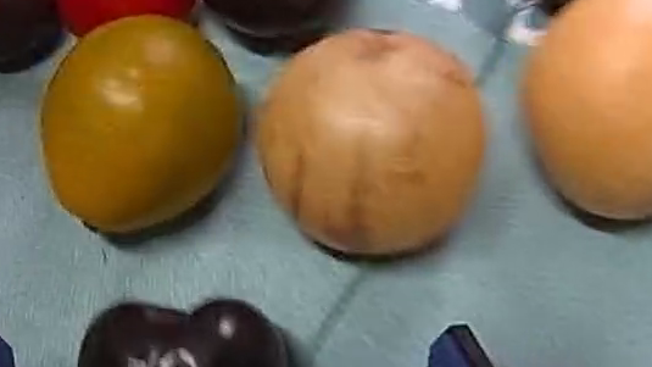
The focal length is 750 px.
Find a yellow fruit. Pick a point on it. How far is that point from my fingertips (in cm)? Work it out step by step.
Where the fingertips would meet: pixel (232, 355), depth ≈ 12.9 cm
Yellow fruit: pixel (144, 104), depth ≈ 13.1 cm
Ahead = object depth - fingertip depth = 13.1 - 12.9 = 0.2 cm
Right of the fingertips ≈ -1.5 cm
Down from the fingertips ≈ -4.4 cm
Straight-line distance = √(ahead² + right² + down²) = √(0.2² + (-1.5)² + (-4.4)²) = 4.7 cm
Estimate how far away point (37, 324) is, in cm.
14.7
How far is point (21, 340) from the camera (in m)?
0.146
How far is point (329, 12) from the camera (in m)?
0.170
